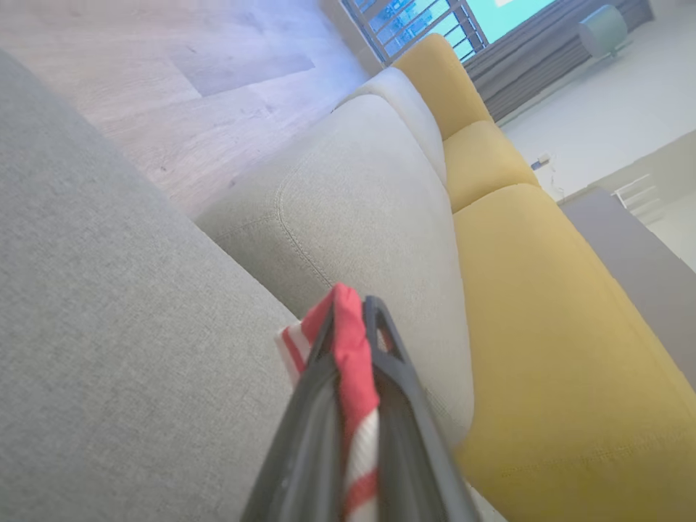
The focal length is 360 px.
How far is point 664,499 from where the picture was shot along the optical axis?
1.697ft

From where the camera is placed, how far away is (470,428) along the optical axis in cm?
66.0

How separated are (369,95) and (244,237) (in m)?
1.036

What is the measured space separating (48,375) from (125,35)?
1042 millimetres

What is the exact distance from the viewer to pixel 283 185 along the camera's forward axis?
0.495 m

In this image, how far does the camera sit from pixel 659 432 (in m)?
0.492

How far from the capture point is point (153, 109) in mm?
847

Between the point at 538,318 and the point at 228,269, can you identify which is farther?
the point at 538,318

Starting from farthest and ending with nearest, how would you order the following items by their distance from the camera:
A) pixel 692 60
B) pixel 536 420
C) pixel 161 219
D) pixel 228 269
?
1. pixel 692 60
2. pixel 536 420
3. pixel 228 269
4. pixel 161 219

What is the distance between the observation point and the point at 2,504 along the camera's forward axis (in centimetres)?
12.2

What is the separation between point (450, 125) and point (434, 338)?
2236 millimetres

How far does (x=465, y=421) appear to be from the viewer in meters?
0.608

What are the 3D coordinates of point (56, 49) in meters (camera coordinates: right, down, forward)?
(-0.582, -0.422, 0.704)

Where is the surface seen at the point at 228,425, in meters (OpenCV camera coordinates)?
(-0.072, 0.100, 0.211)

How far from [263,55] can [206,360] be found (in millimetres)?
1630

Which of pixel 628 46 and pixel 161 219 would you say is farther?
pixel 628 46

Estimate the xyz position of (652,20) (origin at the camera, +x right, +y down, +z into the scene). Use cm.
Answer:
(239.2, -190.1, 267.7)

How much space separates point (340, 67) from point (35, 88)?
102.53 inches

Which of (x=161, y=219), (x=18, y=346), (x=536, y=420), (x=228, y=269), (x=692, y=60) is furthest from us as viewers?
(x=692, y=60)

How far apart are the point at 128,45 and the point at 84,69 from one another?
0.197m

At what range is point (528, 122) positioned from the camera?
2688 millimetres

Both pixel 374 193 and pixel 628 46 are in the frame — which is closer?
pixel 374 193

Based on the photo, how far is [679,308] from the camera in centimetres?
89.1
